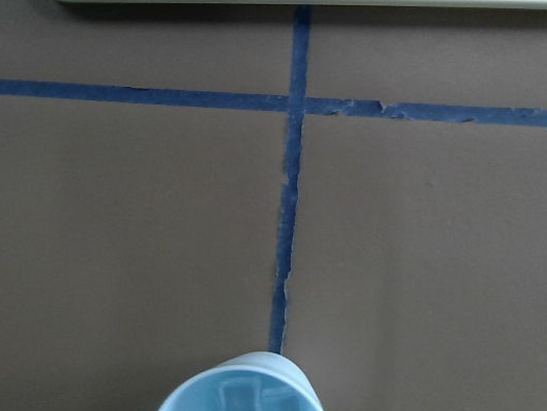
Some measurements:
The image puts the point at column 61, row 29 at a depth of 0.298 meters.
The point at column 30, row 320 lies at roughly 0.282 meters from the camera.
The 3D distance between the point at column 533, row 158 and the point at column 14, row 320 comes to 0.312 meters.
